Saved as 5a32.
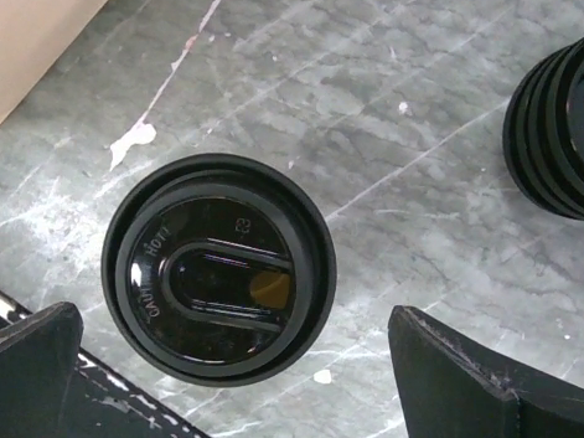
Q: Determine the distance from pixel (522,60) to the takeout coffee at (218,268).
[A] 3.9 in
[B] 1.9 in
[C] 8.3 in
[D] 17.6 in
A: [C]
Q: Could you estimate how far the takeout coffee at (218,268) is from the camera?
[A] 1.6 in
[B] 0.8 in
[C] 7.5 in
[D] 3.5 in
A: [C]
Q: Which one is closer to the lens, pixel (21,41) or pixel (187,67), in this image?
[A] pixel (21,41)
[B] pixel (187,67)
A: [A]
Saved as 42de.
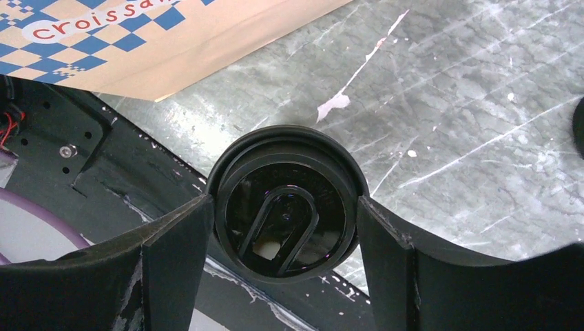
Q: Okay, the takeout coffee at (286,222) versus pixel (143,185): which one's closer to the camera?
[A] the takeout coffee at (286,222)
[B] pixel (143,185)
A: [A]
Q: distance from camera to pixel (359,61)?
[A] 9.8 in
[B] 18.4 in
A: [A]
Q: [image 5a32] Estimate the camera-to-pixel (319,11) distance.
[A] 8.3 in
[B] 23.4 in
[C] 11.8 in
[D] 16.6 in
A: [C]
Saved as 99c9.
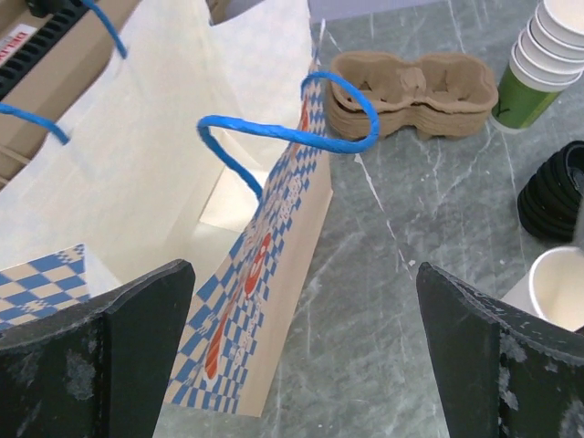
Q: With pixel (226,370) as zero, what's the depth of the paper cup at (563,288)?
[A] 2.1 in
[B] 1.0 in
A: [A]
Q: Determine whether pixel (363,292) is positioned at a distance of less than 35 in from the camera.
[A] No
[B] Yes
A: [B]
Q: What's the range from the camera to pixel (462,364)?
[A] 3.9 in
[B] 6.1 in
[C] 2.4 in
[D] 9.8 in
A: [A]
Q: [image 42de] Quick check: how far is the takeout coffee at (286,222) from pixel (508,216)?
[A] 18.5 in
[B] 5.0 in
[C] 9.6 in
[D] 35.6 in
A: [C]
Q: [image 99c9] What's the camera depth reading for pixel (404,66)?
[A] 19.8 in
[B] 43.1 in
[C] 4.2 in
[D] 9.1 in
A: [A]
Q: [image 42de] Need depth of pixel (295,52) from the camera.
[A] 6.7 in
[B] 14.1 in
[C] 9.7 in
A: [C]
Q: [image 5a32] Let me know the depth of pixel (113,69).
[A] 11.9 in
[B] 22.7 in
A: [A]
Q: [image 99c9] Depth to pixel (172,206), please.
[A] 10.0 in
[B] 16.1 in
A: [B]
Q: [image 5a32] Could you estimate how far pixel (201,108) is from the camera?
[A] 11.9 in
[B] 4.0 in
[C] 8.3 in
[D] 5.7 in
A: [A]
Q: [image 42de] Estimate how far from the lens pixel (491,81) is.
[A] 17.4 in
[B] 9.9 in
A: [B]
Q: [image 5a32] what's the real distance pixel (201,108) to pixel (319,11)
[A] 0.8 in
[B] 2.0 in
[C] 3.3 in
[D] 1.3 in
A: [C]
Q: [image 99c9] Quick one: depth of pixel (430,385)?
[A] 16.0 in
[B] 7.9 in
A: [A]
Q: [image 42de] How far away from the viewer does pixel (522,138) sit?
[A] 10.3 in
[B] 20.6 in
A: [A]
